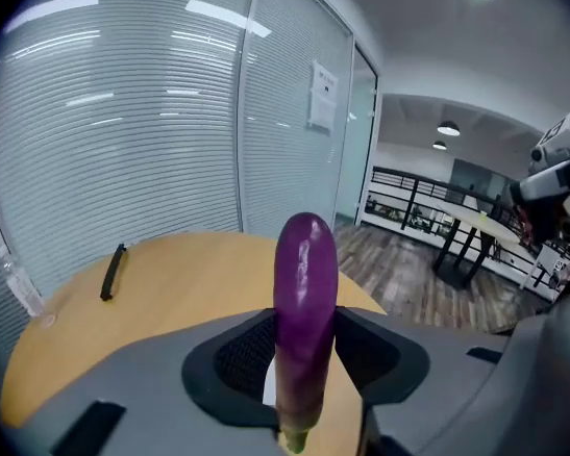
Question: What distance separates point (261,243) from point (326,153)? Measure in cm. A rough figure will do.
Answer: ~107 centimeters

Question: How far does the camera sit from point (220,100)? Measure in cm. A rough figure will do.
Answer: ~58 centimeters

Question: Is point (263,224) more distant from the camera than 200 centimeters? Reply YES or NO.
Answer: NO

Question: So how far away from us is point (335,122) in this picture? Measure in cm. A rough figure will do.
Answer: ~117 centimeters

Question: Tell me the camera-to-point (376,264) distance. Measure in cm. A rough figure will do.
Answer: ~150 centimeters

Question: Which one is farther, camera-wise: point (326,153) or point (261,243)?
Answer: point (326,153)

